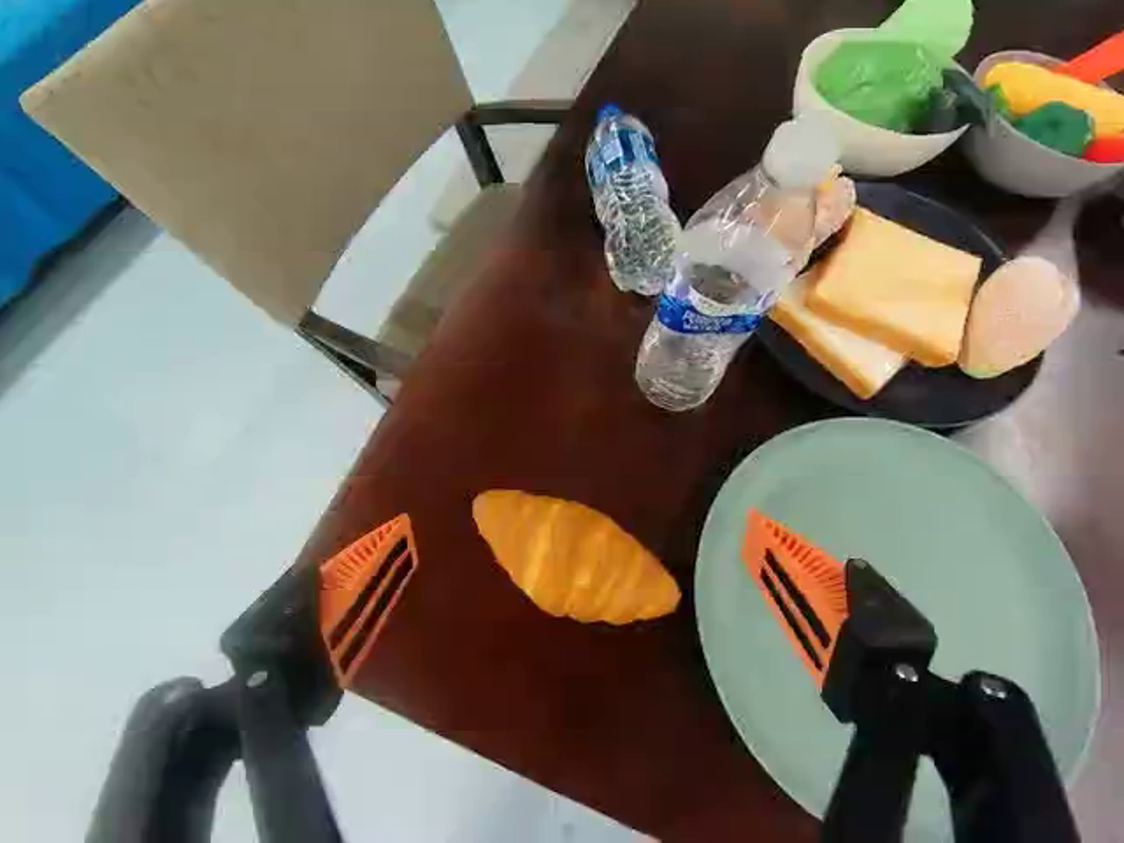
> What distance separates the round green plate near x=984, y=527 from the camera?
29.1 centimeters.
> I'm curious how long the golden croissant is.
13.0 centimeters.
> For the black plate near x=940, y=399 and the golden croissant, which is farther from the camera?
The black plate.
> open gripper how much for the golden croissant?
6.7 centimeters.
